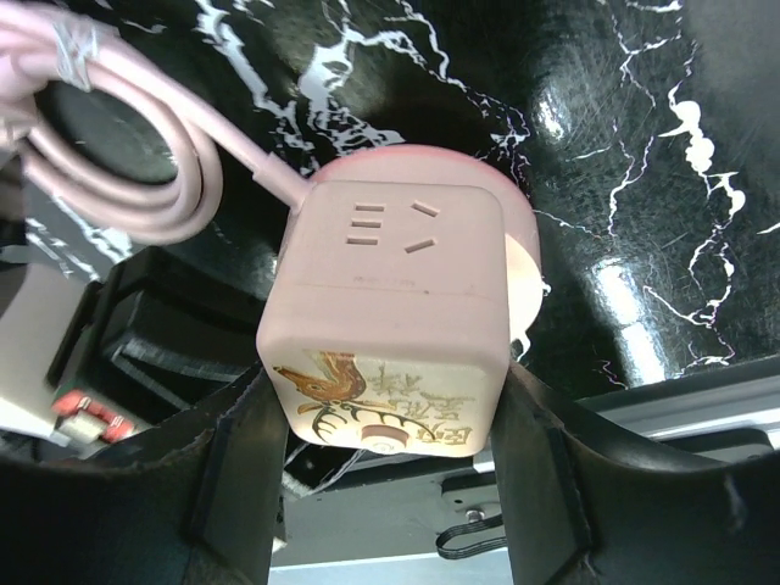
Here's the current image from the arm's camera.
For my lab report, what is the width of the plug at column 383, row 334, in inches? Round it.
Approximately 2 inches.

